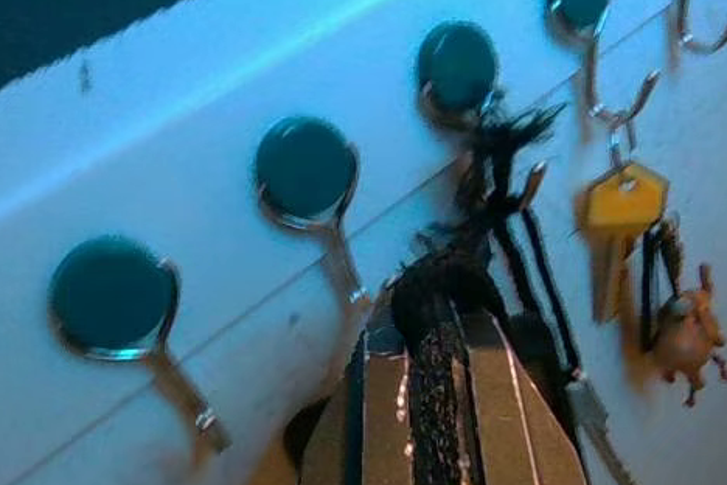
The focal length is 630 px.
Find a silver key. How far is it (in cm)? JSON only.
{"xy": [587, 408], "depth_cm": 17.1}
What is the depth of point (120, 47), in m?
0.110
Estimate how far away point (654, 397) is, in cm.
20.7
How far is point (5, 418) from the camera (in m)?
0.110
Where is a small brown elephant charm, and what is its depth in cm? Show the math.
Location: (688, 338)
Edges: (654, 344), (721, 330)
Size in pixels = √((721 - 654)² + (344 - 330)²) = 68 px
Physical size ≈ 2.2 cm
Depth = focal length · physical size / size in pixels = 630 · 2.2 / 68 = 20.4 cm
